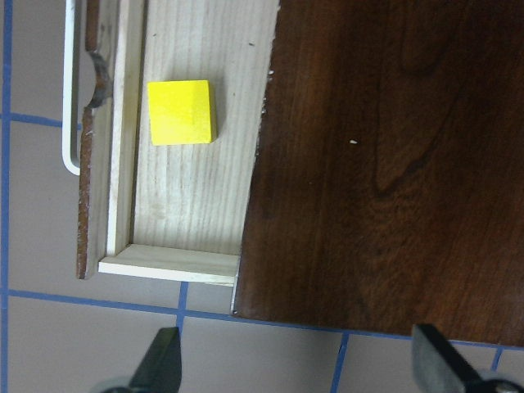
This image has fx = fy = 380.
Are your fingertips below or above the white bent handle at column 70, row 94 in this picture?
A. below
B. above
A.
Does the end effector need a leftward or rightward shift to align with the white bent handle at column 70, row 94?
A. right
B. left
B.
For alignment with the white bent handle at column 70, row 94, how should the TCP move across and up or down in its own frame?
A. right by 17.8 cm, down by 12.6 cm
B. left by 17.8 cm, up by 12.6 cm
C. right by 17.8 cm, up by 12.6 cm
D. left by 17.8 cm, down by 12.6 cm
B.
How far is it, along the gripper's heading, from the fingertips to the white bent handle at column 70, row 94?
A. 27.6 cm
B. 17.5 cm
B.
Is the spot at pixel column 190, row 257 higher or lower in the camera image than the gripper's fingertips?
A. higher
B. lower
A.
